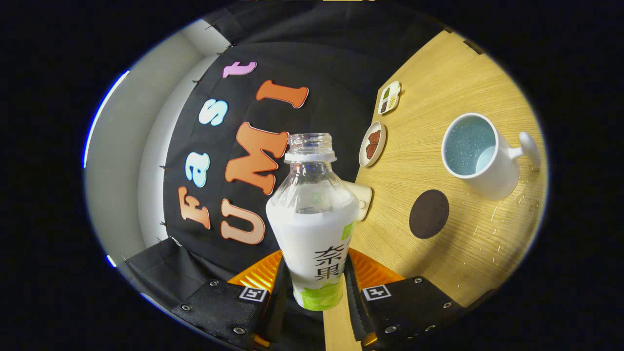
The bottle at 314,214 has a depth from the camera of 8.3 cm.
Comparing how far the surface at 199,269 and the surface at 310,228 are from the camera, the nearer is the surface at 310,228.
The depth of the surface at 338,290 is 12.3 cm.
